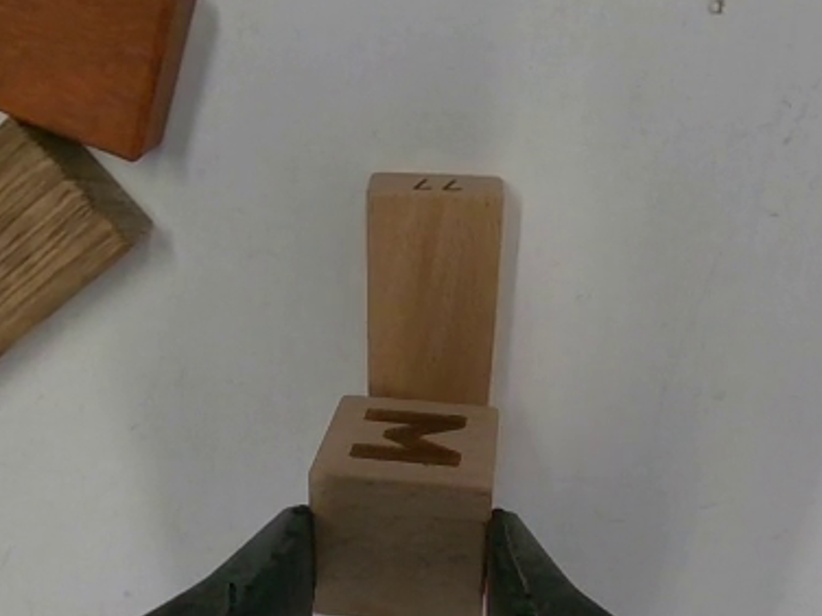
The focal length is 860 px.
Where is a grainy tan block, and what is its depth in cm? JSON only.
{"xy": [405, 468], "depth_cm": 13.6}
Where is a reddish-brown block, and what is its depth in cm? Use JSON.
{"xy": [86, 27], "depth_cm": 14.0}
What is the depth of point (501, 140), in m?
0.160
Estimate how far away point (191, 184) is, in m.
0.166
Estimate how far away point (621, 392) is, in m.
0.185
